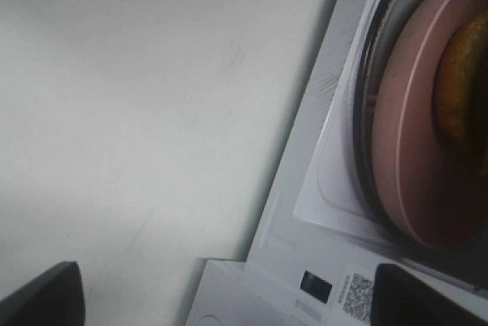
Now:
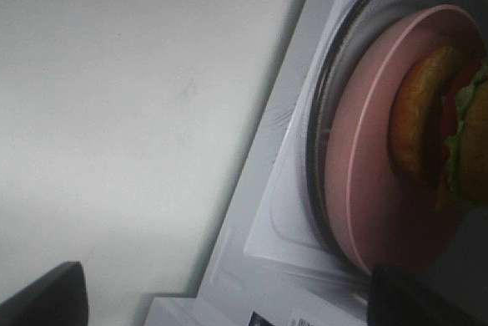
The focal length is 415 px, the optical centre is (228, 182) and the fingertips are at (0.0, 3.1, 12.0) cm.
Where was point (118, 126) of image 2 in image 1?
[171, 95]
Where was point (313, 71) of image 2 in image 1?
[359, 36]
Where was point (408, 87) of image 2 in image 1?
[453, 51]
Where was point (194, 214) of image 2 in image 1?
[243, 181]
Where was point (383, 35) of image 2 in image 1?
[427, 0]
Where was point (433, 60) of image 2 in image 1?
[478, 23]
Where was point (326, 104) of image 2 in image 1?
[372, 68]
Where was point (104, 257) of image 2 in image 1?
[160, 224]
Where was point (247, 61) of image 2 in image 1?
[292, 28]
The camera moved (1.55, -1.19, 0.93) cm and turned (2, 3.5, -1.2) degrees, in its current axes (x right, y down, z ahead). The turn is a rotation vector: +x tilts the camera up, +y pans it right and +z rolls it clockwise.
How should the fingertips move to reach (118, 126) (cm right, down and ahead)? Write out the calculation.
In image 1: (171, 95)
Lens distortion: small
Corrected for the turn = (171, 95) rotated by (-2, -3.5, 1.2) degrees = (147, 108)
Shift in x = 147 − 118 = 29 px
Pixels from centre = 147 − 228 = -81 px
Depth = (focal length × move right − pixels from centre × move ahead) ÷ shift = (415 × 1.55 − (-81) × 0.93) ÷ 29 = (643.25 − (-75.33)) ÷ 29 = 718.58 ÷ 29 = 24.8 cm
Right of the camera = (x − centre x) × depth ÷ focal length = (118 − 228) × 24.8 ÷ 415 = -6.6 cm
Down from the camera = (y − centre y) × depth ÷ focal length = (126 − 182) × 24.8 ÷ 415 = -3.3 cm
Offset = (right, down, depth) − fingertips = (-6.6, -3.3, 24.8) − (0.0, 3.1, 12.0) = (-6.6, -6.4, 12.8) cm
If I closed now, would that point be between the fingertips? no
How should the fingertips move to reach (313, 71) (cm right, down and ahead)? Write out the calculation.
In image 1: (359, 36)
Lens distortion: small
Corrected for the turn = (359, 36) rotated by (-2, -3.5, 1.2) degrees = (333, 57)
Shift in x = 333 − 313 = 20 px
Pixels from centre = 333 − 228 = 105 px
Depth = (focal length × move right − pixels from centre × move ahead) ÷ shift = (415 × 1.55 − 105 × 0.93) ÷ 20 = (643.25 − 97.65) ÷ 20 = 545.6 ÷ 20 = 27.3 cm
Right of the camera = (x − centre x) × depth ÷ focal length = (313 − 228) × 27.3 ÷ 415 = 5.6 cm
Down from the camera = (y − centre y) × depth ÷ focal length = (71 − 182) × 27.3 ÷ 415 = -7.3 cm
Offset = (right, down, depth) − fingertips = (5.6, -7.3, 27.3) − (0.0, 3.1, 12.0) = (5.6, -10.4, 15.3) cm
If I closed now, would that point be between the fingertips? no
